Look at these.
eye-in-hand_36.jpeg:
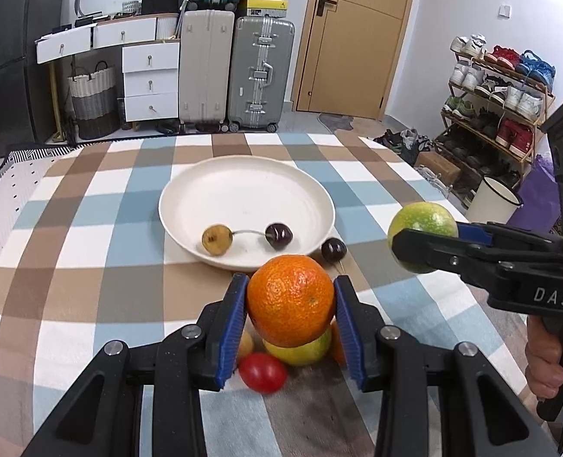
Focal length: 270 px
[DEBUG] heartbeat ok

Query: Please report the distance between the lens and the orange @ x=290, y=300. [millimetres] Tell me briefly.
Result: Its depth is about 102 mm.
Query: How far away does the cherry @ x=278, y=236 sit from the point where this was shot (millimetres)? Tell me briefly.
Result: Depth: 301 mm.
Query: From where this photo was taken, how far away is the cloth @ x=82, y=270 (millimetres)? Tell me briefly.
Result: 242 mm, roughly.
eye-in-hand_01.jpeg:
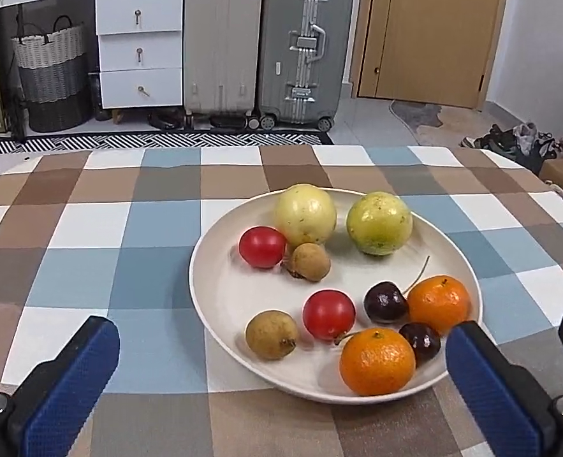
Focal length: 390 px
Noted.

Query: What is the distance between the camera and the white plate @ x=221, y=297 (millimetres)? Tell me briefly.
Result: Roughly 290 mm from the viewpoint.
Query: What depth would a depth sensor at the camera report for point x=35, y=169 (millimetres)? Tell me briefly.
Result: It's 426 mm away.
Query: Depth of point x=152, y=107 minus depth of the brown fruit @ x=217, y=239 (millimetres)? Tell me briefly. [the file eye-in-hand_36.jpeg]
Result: Roughly 1400 mm farther from the camera.
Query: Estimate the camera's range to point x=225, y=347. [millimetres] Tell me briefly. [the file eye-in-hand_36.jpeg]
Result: Around 74 mm.
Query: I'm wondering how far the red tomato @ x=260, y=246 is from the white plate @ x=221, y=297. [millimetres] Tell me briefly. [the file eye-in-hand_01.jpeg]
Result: 52 mm or so.
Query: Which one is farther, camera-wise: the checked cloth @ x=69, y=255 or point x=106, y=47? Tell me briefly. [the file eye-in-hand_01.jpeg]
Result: Point x=106, y=47, it's more distant.
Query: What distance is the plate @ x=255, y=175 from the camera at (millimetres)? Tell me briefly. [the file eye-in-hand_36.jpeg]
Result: That's 413 mm.
